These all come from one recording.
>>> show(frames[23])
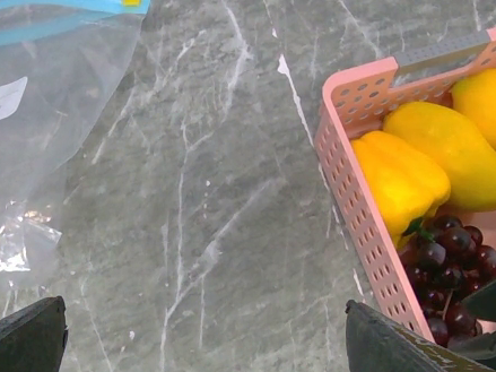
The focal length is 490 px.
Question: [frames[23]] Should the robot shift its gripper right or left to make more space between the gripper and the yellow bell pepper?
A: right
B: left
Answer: B: left

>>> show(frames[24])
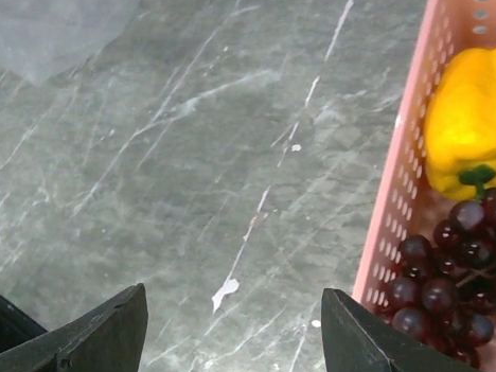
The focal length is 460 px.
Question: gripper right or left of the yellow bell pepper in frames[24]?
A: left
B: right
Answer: A: left

